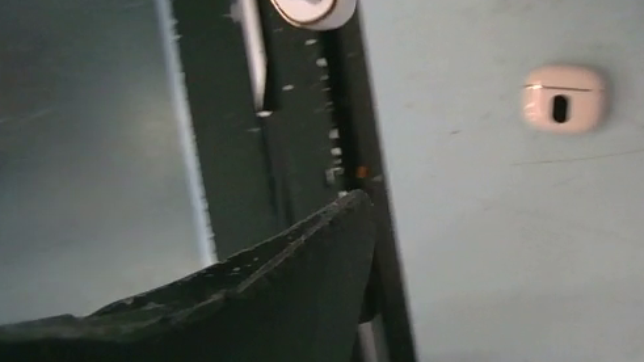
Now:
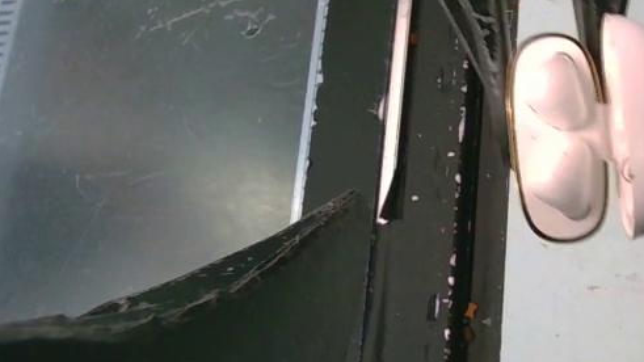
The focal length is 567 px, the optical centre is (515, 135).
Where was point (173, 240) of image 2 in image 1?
[77, 171]
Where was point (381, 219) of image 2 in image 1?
[264, 112]
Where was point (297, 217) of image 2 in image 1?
[186, 126]
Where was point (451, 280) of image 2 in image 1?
[337, 150]
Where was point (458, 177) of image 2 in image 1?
[323, 61]
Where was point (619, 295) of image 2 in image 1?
[477, 134]
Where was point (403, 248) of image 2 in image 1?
[290, 133]
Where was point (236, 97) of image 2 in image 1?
[91, 26]
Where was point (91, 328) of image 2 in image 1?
on the gripper
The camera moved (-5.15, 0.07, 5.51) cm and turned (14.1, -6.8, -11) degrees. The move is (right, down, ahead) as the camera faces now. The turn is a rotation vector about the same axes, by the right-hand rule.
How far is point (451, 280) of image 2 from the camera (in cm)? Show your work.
Same point in image 1: (337, 150)
Lens distortion: small
Without the rotation = (337, 150) rotated by (-14.1, 6.8, 11) degrees = (391, 262)
Shift in x = 391 − 451 = -60 px
Pixels from centre = 391 − 515 = -124 px
Depth = (focal length × move right − pixels from centre × move ahead) ÷ shift = (567 × (-5.15) − (-124) × 5.51) ÷ (-60) = (-2920.05 − (-683.24)) ÷ (-60) = -2236.81 ÷ (-60) = 37.3 cm
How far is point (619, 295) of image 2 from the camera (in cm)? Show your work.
Same point in image 1: (477, 134)
Lens distortion: small
Without the rotation = (477, 134) rotated by (-14.1, 6.8, 11) degrees = (531, 275)
Shift in x = 531 − 619 = -88 px
Pixels from centre = 531 − 515 = 16 px
Depth = (focal length × move right − pixels from centre × move ahead) ÷ shift = (567 × (-5.15) − 16 × 5.51) ÷ (-88) = (-2920.05 − 88.16) ÷ (-88) = -3008.21 ÷ (-88) = 34.2 cm
